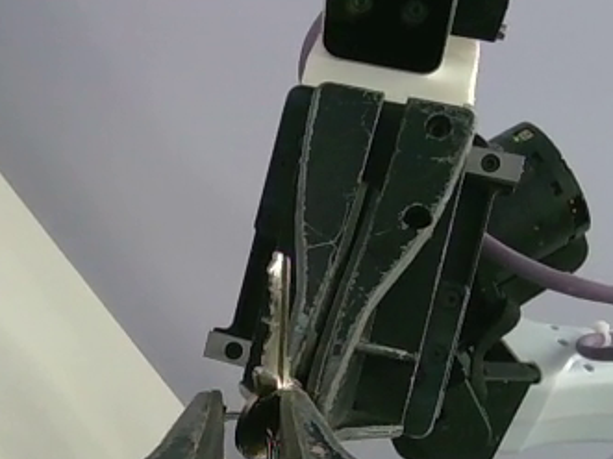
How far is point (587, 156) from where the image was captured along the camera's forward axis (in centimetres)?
75.3

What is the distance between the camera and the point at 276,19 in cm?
79.5

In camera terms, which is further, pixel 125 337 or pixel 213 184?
pixel 213 184

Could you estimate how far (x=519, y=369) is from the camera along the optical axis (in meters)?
0.349

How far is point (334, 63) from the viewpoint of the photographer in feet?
0.841

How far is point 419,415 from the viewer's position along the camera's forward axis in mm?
222

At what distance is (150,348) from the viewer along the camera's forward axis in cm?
83.8

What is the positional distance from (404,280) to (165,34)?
2.159ft

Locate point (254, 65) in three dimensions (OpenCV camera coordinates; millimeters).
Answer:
(-57, -175, 802)

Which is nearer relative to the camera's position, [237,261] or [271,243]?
[271,243]

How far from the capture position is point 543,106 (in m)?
0.759

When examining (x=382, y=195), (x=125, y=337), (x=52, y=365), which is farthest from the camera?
(x=125, y=337)

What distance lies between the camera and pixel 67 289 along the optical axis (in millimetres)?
717

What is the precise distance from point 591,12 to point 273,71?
321 mm

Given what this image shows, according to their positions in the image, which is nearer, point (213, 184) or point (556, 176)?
point (556, 176)

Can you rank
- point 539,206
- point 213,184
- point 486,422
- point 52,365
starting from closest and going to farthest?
point 539,206 < point 486,422 < point 52,365 < point 213,184

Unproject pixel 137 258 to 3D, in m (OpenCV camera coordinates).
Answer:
(-0.196, 0.034, 0.834)

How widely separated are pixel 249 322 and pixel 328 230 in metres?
0.057

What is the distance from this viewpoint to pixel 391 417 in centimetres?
22.2

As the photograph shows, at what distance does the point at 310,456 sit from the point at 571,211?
233 mm

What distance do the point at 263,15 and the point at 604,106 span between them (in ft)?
1.182

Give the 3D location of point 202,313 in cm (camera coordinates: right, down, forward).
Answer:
(-12.0, 9.8, 82.7)

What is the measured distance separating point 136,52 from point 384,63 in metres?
0.620
